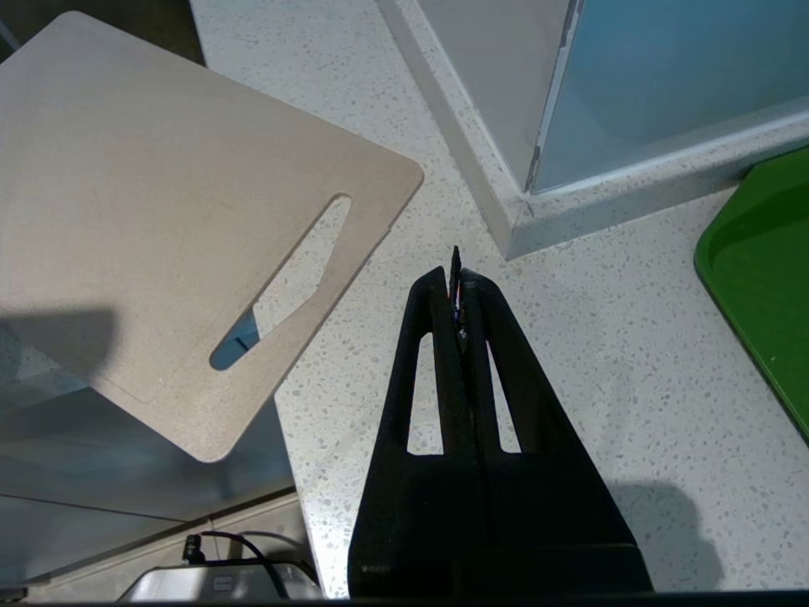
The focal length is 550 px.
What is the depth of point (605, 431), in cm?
31.3
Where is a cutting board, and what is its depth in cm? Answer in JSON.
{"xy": [108, 195], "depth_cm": 39.0}
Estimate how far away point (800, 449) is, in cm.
30.3
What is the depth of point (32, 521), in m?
0.694
